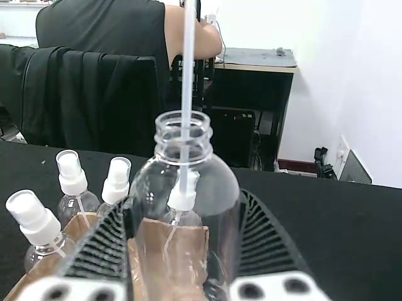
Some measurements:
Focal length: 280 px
Prompt: Point (142, 235) further away than point (202, 103)?
Options: Yes | No
Response: No

Prompt: Determine whether point (349, 61) or the open bottle @ (214, 181) is closer to the camera.
Options: point (349, 61) | the open bottle @ (214, 181)
Response: the open bottle @ (214, 181)

Prompt: From this vantage point, how far off is point (332, 253)?
Options: 35.2 centimeters | 93.3 centimeters | 151.9 centimeters | 57.3 centimeters
Response: 35.2 centimeters

Prompt: Find the depth of point (248, 196).
Options: 11.5 centimeters | 6.6 centimeters | 2.2 centimeters | 3.8 centimeters
Response: 11.5 centimeters

